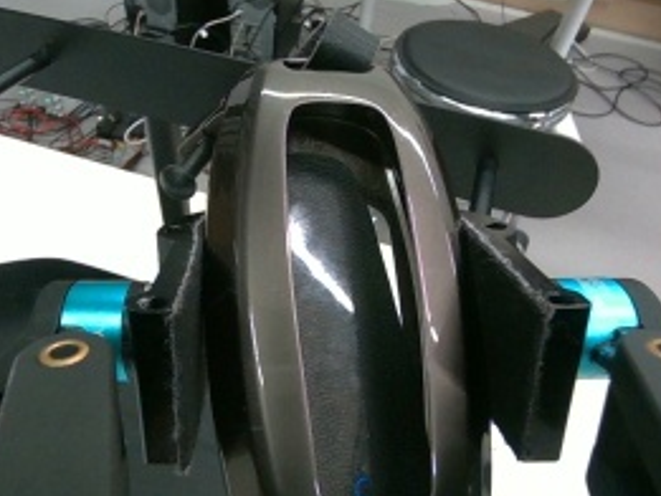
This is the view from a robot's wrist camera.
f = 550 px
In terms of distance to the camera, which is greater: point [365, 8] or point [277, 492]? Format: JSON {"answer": "point [365, 8]"}
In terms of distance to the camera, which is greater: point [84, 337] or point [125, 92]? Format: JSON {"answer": "point [125, 92]"}
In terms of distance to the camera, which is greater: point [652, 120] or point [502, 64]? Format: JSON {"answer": "point [652, 120]"}
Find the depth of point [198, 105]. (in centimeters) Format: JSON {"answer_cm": 15.4}
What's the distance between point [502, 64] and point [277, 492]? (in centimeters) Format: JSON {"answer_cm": 101.2}
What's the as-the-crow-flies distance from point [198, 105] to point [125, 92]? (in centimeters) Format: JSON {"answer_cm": 2.4}
